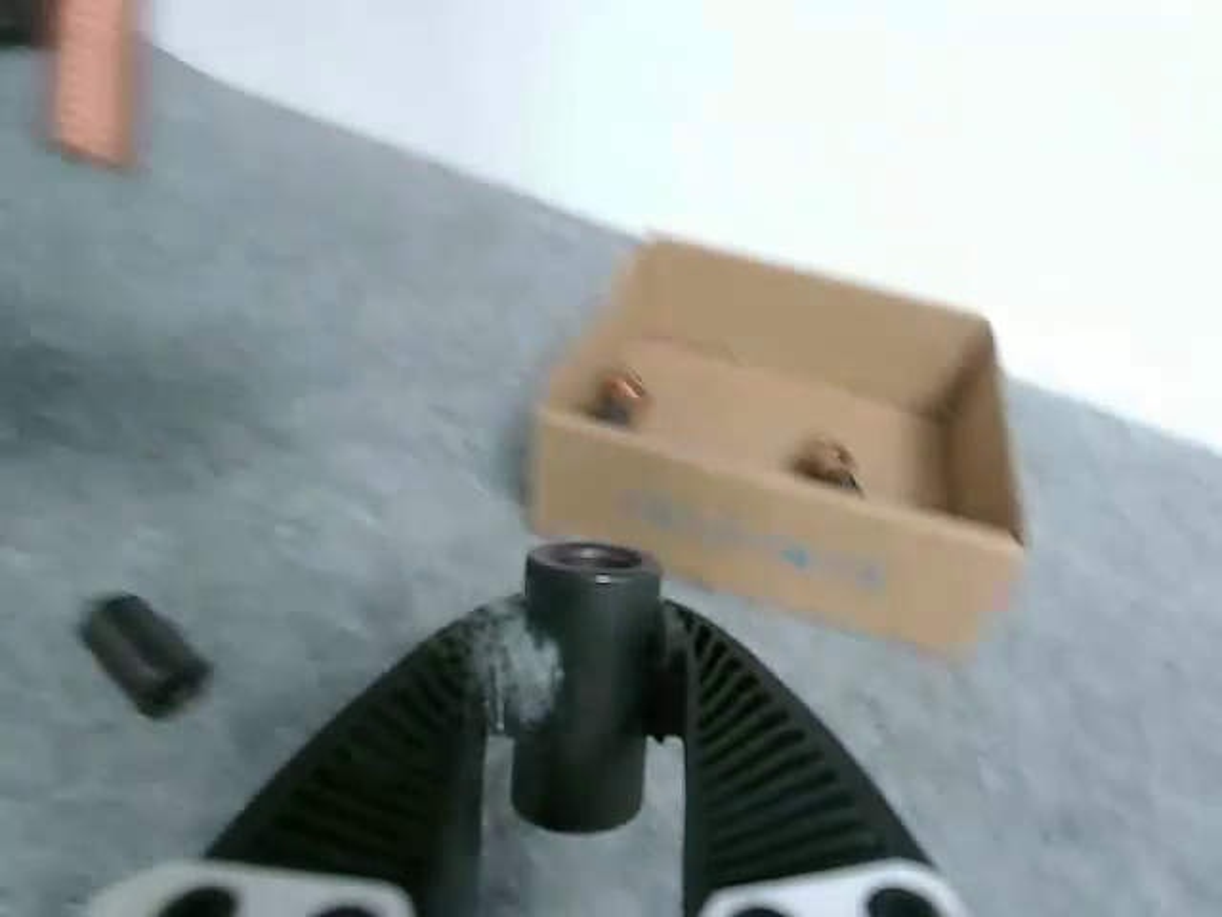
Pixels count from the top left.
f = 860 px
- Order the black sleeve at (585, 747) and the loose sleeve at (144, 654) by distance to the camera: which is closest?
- the black sleeve
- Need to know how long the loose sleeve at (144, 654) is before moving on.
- around 3.7 centimeters
